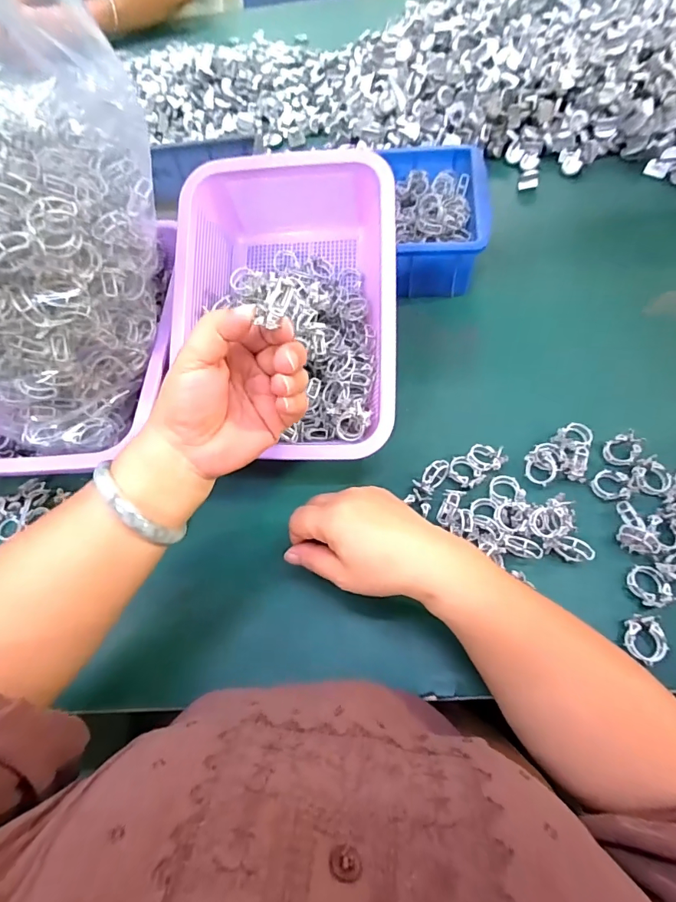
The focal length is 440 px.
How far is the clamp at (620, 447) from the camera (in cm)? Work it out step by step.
Endpoints: (602, 449), (644, 449)
Physical span ≈ 3.7 cm
Apparent span = 644 - 602 = 42 px
Depth = focal length × physical span / apparent span = 440 × 3.7 / 42 = 38.8 cm
